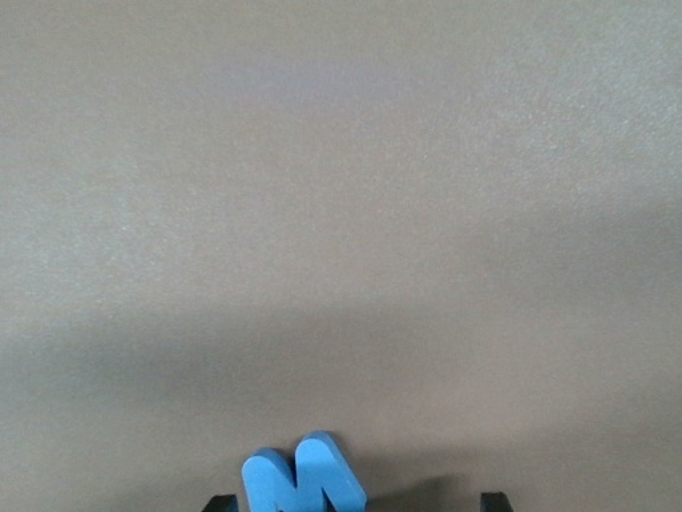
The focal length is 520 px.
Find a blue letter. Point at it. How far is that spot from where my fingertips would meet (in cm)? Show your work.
Where the fingertips would meet: at (360, 508), depth ≈ 16.4 cm
Blue letter: at (277, 495), depth ≈ 16.9 cm
Ahead = object depth - fingertip depth = 16.9 - 16.4 = 0.5 cm
Right of the fingertips ≈ -2.8 cm
Down from the fingertips ≈ -0.2 cm
Total distance = √(ahead² + right² + down²) = √(0.5² + (-2.8)² + (-0.2)²) = 2.9 cm
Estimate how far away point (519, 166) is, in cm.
15.8
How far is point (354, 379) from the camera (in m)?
0.17
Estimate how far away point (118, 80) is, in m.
0.16
